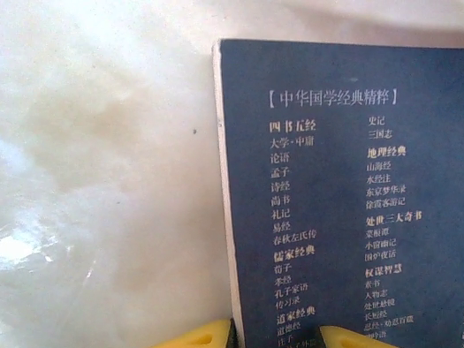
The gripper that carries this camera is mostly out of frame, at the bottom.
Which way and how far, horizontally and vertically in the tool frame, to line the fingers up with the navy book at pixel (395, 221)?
right 32 millimetres, up 29 millimetres
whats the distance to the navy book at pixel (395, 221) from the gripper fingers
46 millimetres
